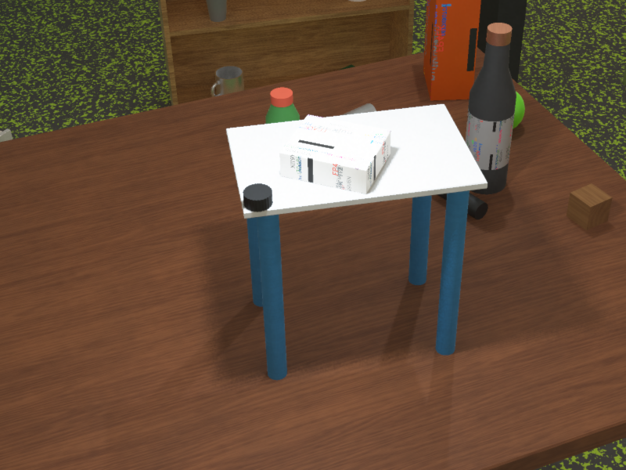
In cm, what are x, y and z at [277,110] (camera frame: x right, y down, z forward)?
(-4.7, -16.5, 134.5)

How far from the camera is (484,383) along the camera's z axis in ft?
3.579

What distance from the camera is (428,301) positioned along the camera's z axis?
119.6cm

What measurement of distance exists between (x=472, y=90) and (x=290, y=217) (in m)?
0.287

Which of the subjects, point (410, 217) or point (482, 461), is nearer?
point (482, 461)

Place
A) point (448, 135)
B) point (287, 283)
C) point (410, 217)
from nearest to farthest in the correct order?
point (448, 135), point (287, 283), point (410, 217)

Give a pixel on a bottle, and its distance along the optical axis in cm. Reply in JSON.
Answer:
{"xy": [492, 110], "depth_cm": 128.2}

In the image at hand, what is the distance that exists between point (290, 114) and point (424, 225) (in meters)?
0.286

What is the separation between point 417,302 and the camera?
119.5 centimetres

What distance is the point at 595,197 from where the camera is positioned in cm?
128.9

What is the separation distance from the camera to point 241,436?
1.040m

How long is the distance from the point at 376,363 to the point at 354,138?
27.0 cm

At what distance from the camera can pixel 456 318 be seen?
1097 millimetres

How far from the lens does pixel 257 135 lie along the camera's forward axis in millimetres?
1055

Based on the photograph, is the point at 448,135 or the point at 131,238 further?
the point at 131,238

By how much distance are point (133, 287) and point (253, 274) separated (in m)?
0.163

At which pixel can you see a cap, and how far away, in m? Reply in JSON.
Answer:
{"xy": [257, 197], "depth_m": 0.945}

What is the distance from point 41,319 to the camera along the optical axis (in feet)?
3.893

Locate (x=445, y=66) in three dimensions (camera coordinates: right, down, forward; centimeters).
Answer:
(20.0, -25.3, 152.2)

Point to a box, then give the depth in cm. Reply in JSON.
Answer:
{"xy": [336, 153], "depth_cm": 97.2}
